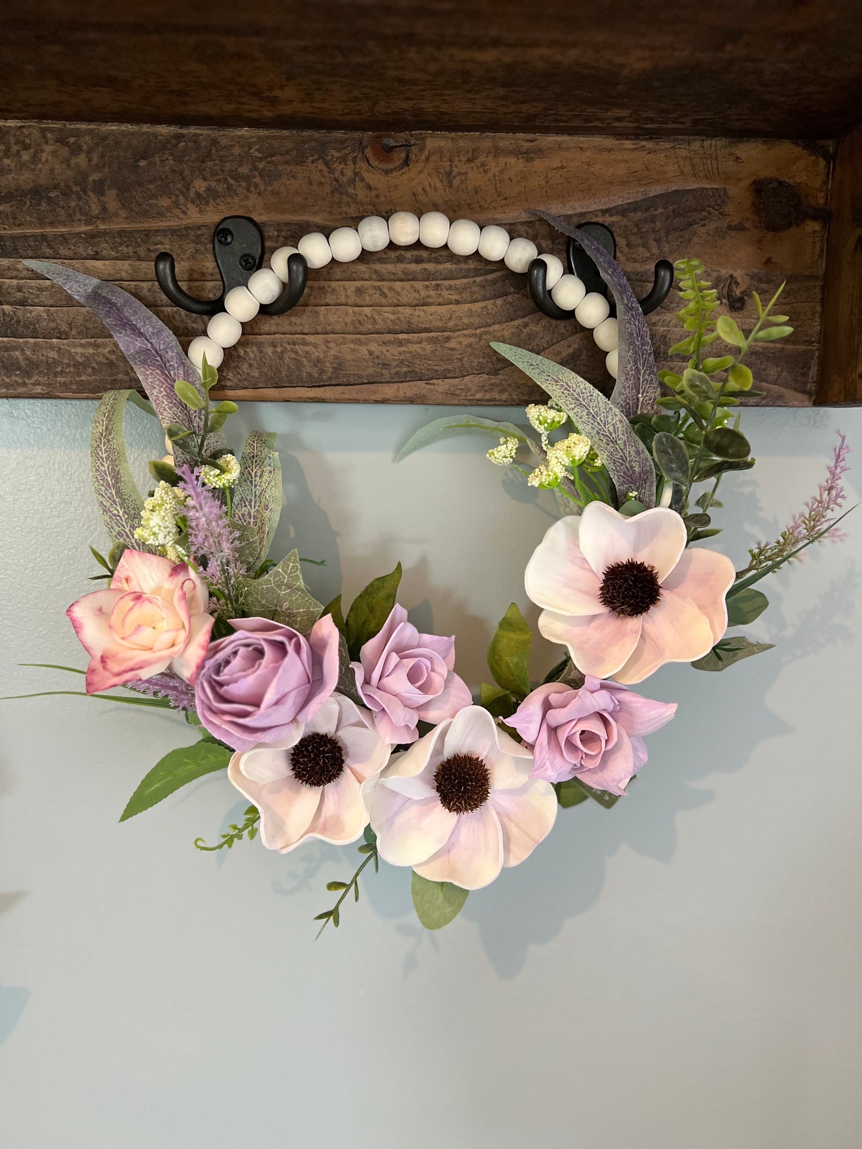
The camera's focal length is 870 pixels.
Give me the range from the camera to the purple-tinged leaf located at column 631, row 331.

Around 43.3 cm.

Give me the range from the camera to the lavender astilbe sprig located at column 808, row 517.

Around 43.7 cm.

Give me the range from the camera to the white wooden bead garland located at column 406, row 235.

Around 44.8 cm.

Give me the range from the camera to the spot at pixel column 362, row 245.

Around 45.4 cm.

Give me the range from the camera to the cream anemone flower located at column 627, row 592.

Around 42.0 cm.

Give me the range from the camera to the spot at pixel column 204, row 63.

Around 39.2 cm.

